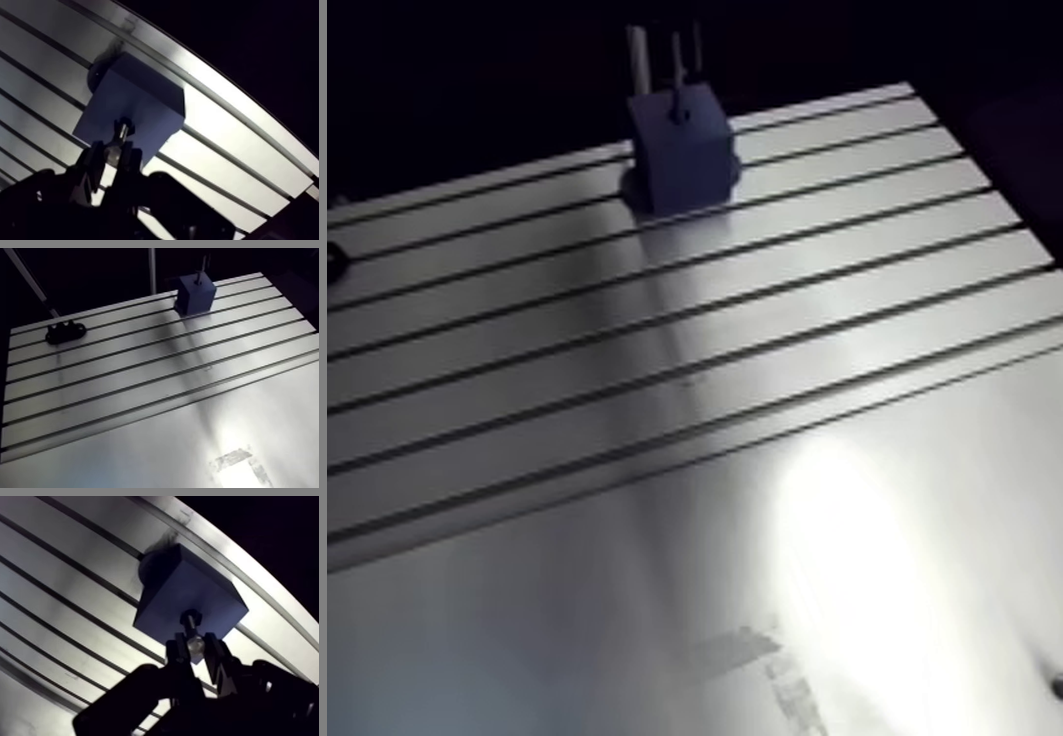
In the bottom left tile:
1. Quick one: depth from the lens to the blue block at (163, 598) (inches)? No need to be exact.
8 in
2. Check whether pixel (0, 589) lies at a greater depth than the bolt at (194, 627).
Yep
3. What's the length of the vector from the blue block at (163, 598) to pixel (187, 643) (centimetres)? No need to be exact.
5 cm
